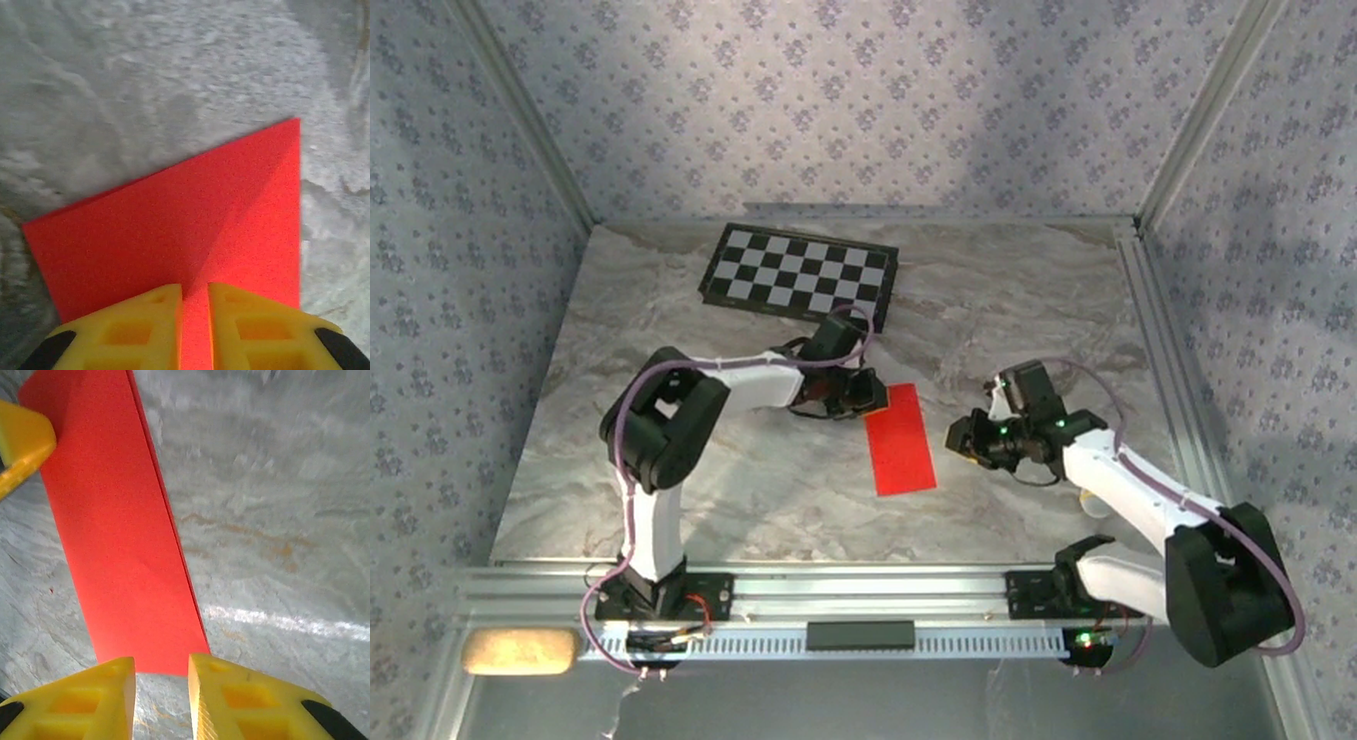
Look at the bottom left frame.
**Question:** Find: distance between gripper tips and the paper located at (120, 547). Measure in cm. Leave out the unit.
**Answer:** 9.6

